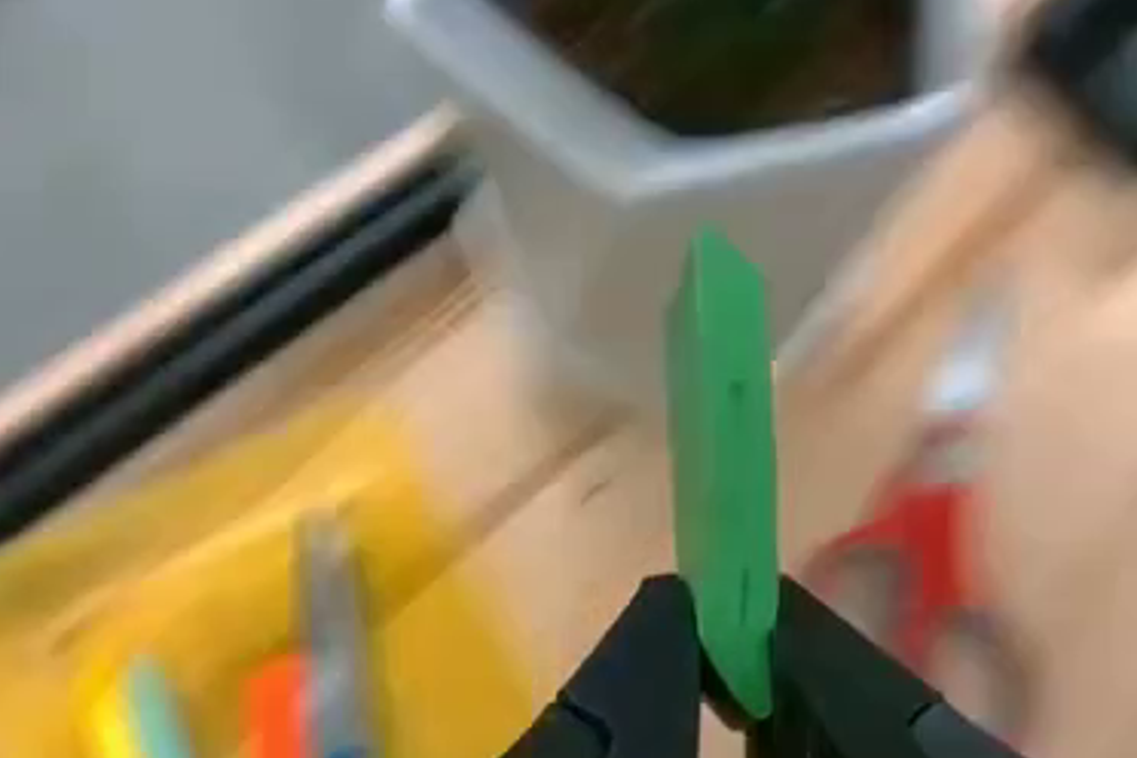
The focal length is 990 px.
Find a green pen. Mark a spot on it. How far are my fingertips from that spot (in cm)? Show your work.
Where the fingertips would meet: pixel (727, 626), depth ≈ 11.0 cm
Green pen: pixel (722, 478), depth ≈ 9.4 cm
Ahead = object depth - fingertip depth = 9.4 - 11.0 = -1.6 cm
Right of the fingertips ≈ -0.2 cm
Down from the fingertips ≈ -1.7 cm
Straight-line distance = sqrt(ahead^2 + right^2 + down^2) = sqrt((-1.6)^2 + (-0.2)^2 + (-1.7)^2) = 2.3 cm
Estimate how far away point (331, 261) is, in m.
0.338
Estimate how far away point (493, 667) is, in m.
0.299
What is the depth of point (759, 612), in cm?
9.2
